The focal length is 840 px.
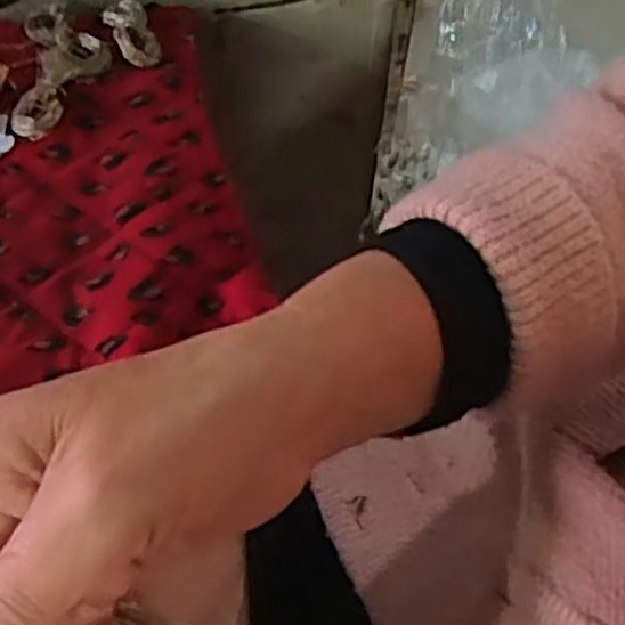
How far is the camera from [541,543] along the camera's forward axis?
1.255 ft

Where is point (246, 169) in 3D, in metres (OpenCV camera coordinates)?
(-0.047, -0.102, 0.595)

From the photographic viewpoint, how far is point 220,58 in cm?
50.2

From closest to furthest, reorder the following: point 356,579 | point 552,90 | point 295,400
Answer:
1. point 295,400
2. point 356,579
3. point 552,90

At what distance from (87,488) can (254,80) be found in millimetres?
375

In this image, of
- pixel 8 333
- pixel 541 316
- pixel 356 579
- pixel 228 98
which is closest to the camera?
pixel 541 316

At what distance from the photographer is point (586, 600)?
343 millimetres

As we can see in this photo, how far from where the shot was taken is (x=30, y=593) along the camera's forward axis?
19.5 cm

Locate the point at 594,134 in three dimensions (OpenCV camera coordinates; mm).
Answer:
(105, -67, 311)

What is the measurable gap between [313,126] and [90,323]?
0.864ft

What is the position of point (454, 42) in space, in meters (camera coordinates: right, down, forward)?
(0.240, -0.457, 1.408)

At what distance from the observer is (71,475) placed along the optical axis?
0.198 metres

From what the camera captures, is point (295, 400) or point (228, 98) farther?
point (228, 98)

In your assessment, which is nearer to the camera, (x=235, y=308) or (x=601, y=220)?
(x=601, y=220)

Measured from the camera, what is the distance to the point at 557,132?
1.051 ft

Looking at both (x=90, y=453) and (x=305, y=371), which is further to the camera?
(x=305, y=371)

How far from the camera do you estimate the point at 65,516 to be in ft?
0.638

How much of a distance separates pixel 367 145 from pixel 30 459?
0.424 m

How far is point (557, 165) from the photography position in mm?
302

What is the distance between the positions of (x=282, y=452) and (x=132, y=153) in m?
0.210

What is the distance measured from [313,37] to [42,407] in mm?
340

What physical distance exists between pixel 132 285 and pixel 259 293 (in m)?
0.054

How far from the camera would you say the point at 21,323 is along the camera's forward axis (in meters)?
0.353
